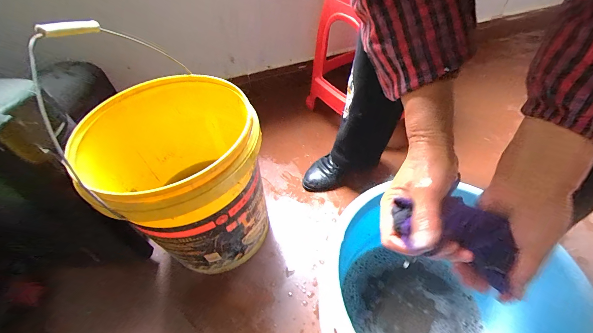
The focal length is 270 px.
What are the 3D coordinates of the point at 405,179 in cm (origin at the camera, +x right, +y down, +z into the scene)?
(11.7, 1.4, 28.7)

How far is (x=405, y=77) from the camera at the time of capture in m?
0.294

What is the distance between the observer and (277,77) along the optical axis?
1.045 m

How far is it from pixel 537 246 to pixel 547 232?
0.056ft

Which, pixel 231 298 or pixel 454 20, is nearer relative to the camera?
pixel 454 20

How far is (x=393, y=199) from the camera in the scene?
0.290 m

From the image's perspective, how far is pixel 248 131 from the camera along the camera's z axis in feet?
1.456

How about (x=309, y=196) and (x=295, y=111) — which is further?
(x=295, y=111)

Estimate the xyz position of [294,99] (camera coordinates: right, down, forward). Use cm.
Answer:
(-0.7, -26.8, 105.4)

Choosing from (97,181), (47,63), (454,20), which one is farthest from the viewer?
(47,63)

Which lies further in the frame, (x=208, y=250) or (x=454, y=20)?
(x=208, y=250)

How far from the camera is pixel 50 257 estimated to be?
0.674 meters

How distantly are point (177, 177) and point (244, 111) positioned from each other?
24.4 cm

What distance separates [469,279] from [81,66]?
0.972 meters

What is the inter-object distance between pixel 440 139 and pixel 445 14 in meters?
0.125

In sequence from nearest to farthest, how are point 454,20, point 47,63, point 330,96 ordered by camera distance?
point 454,20, point 47,63, point 330,96

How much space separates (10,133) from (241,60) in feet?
2.344

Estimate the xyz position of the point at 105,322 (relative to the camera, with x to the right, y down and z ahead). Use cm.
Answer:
(-51.3, 42.0, 71.6)

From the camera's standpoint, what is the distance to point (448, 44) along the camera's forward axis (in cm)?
27.0

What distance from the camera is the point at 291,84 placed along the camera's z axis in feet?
3.491

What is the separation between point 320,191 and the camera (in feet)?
2.571

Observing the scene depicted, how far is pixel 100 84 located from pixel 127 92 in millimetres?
356

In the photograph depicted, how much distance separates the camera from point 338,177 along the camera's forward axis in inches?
30.76
